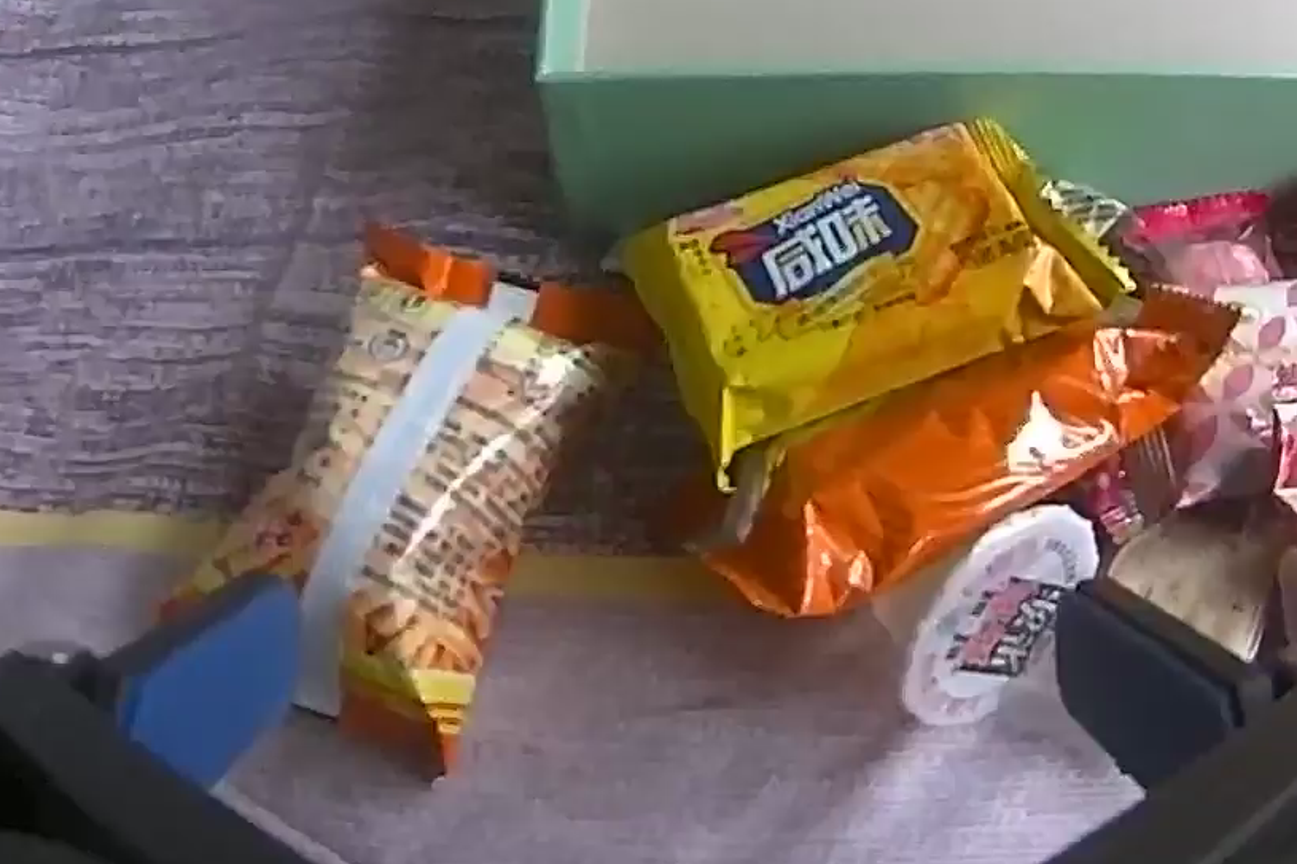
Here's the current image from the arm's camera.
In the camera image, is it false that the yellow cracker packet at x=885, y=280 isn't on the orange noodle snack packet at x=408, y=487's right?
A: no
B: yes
B
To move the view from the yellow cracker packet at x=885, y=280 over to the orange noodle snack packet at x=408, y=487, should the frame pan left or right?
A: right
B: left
B
